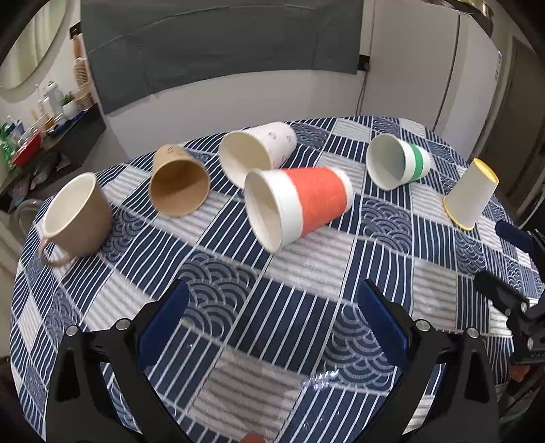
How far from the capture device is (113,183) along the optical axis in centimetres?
27.1

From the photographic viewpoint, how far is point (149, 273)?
0.596ft

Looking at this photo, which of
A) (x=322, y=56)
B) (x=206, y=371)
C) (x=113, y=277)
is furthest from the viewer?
(x=322, y=56)

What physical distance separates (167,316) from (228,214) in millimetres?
157

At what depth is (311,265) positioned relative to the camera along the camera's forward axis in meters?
0.190

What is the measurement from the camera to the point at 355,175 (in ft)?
0.896

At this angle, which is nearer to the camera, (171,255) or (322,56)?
(171,255)

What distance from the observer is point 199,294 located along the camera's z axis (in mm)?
171

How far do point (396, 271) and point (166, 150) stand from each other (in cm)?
29.1

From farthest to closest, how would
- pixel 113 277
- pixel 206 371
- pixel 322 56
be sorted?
pixel 322 56
pixel 113 277
pixel 206 371

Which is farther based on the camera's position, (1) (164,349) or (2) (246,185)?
(2) (246,185)

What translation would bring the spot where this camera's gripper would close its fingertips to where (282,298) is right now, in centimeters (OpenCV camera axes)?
(0.9, 3.0, 4.1)

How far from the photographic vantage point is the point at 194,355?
0.450ft

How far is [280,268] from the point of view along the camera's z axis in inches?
7.46

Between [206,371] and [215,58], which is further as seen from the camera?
[215,58]

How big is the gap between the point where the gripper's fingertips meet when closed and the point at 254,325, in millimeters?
58

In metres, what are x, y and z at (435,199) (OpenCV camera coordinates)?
(0.249, -0.034, 0.247)

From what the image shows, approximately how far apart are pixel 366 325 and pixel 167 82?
90.4cm

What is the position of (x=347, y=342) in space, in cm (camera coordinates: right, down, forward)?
(6.3, 10.0, 14.5)

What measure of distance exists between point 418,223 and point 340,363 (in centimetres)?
19.6

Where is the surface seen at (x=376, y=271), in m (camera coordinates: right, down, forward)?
(0.103, 0.049, 0.185)

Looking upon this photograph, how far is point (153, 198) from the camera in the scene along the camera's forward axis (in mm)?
198

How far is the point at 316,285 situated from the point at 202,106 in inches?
32.72

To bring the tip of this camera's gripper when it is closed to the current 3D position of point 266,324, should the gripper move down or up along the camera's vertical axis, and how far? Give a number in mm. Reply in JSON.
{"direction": "down", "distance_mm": 49}

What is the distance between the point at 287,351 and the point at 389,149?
0.844 feet

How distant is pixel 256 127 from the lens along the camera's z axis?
0.225m

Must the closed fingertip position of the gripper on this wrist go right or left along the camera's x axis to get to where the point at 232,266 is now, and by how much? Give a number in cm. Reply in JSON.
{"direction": "left", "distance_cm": 3.6}
